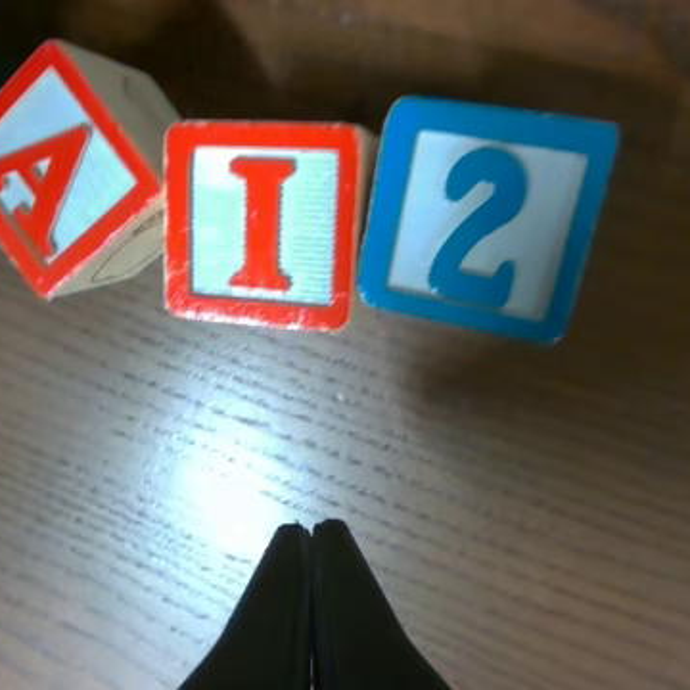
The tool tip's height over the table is 0.038 m.
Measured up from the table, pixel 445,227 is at 0.030 m.
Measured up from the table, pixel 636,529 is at 0.000 m.
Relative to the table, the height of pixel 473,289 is 0.030 m.
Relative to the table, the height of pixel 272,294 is 0.030 m.
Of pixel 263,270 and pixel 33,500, pixel 263,270 is higher.
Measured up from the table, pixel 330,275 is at 0.030 m.
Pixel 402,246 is 0.030 m above the table.
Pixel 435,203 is 0.030 m above the table.
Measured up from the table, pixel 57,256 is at 0.030 m.
